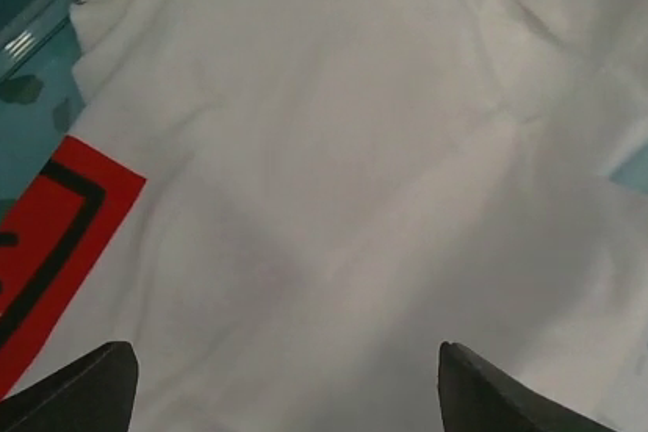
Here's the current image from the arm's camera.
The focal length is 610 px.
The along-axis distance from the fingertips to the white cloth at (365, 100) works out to 13.1 cm.
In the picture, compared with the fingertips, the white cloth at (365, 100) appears higher.
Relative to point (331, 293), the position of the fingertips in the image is lower.
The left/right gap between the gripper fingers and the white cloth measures 2.8 cm right.
